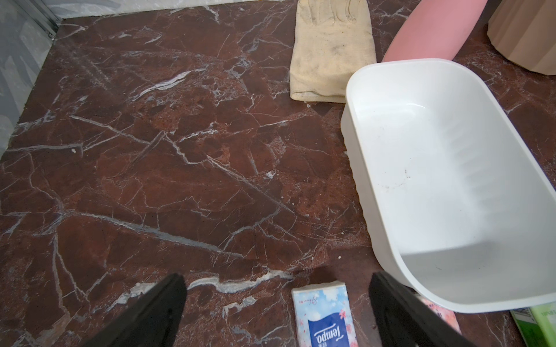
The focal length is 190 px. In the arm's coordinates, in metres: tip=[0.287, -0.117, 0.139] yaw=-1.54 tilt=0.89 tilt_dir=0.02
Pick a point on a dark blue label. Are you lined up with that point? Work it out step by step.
Dark blue label: pixel (327, 330)
Spot straight below the gripper: (276, 273)
Offset right in the picture ≈ 0.045 m
Offset up in the picture ≈ -0.042 m
Picture right, in the arm's axes = (cos(yaw), sin(yaw)) = (cos(-1.54), sin(-1.54)) = (0.031, -1.000)
Picture up, in the arm's axes = (-sin(yaw), cos(yaw)) = (1.000, 0.031)
Move = offset right × picture right + offset up × picture up = 0.045 × (0.031, -1.000) + (-0.042) × (1.000, 0.031) = (-0.041, -0.046) m
New position = tip + move = (0.287, -0.117) + (-0.041, -0.046) = (0.246, -0.163) m
Distance to move = √((-0.041)² + (-0.046)²) = 0.062 m
Lined up (within 0.02 m)? 0.062 ≥ 0.02, so no
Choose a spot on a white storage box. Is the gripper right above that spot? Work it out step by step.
White storage box: pixel (456, 190)
Spot straight below the gripper: (276, 273)
Offset right in the picture ≈ 0.226 m
Offset up in the picture ≈ 0.085 m
Picture right, in the arm's axes = (cos(yaw), sin(yaw)) = (cos(-1.54), sin(-1.54)) = (0.031, -1.000)
Picture up, in the arm's axes = (-sin(yaw), cos(yaw)) = (1.000, 0.031)
Move = offset right × picture right + offset up × picture up = 0.226 × (0.031, -1.000) + 0.085 × (1.000, 0.031) = (0.092, -0.223) m
New position = tip + move = (0.287, -0.117) + (0.092, -0.223) = (0.379, -0.340) m
Distance to move = √(0.092² + (-0.223)²) = 0.241 m
Lined up (within 0.02 m)? 0.241 ≥ 0.02, so no
